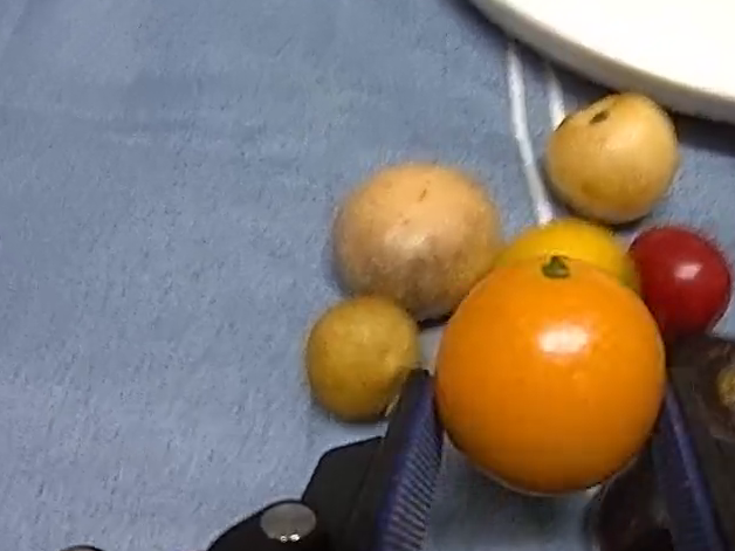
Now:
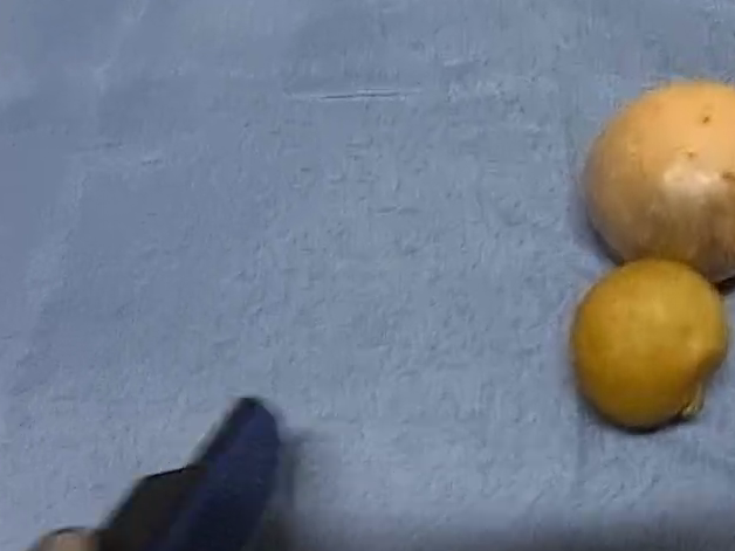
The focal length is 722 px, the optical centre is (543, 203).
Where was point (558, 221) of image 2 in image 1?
[313, 261]
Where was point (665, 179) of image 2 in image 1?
[385, 238]
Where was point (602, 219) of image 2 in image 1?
[340, 264]
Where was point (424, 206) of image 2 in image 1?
[212, 240]
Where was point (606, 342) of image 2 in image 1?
[326, 354]
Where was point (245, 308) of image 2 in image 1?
[72, 306]
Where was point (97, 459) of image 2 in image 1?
out of view
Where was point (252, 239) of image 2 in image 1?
[81, 252]
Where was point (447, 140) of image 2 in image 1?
[236, 189]
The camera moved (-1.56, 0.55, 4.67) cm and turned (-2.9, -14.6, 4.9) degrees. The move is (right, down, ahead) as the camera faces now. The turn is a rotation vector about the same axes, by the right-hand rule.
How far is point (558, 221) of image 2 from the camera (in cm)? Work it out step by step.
Same point in image 1: (313, 261)
Lens distortion: too large to triangulate
Depth: about 15.3 cm
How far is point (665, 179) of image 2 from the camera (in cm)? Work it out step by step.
Same point in image 1: (385, 238)
Lens distortion: small
With the camera's turn undone = (385, 238) rotated by (2.9, 14.6, -4.9) degrees = (573, 206)
Parallax in x = 573 - 665 = -92 px
Pixels from centre = 573 - 543 = 30 px
Depth = (focal length * move right - pixels from centre * move ahead) / parallax = (722 * (-1.56) - 30 * 4.67) / (-92) = (-1126.32 - 140.1) / (-92) = -1266.42 / (-92) = 13.8 cm
